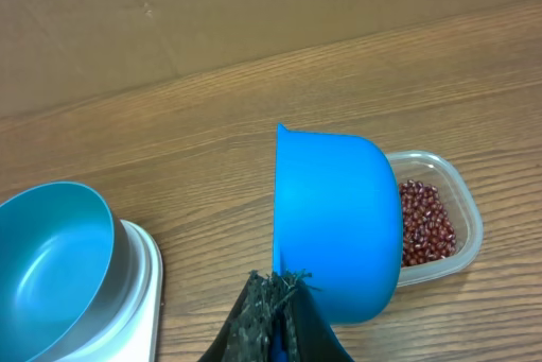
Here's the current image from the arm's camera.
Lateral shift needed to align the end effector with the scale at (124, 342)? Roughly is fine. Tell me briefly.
My estimate is 15 cm to the left.
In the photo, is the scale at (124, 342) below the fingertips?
Yes.
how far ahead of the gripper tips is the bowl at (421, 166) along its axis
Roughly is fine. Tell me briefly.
About 23 cm.
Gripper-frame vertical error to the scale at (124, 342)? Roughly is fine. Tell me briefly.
Moving 21 cm down aligns it.
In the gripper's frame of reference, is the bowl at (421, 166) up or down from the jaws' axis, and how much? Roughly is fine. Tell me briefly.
The gripper should go 6 cm down.
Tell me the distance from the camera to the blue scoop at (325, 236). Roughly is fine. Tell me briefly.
Maybe 10 cm.
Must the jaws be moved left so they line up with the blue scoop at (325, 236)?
no
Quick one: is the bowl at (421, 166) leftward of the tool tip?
no
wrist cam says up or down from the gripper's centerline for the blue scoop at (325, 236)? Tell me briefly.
Go up.
